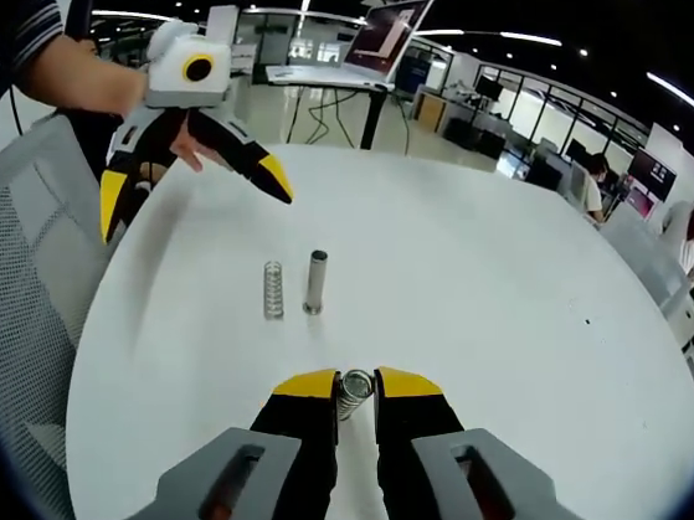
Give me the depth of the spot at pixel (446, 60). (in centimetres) approx. 427.0 cm
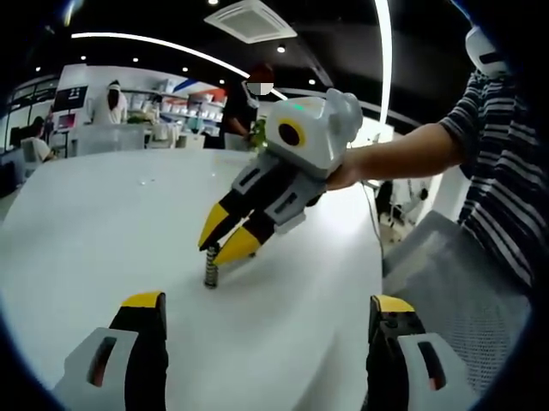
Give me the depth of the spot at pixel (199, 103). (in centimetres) approx. 328.9 cm
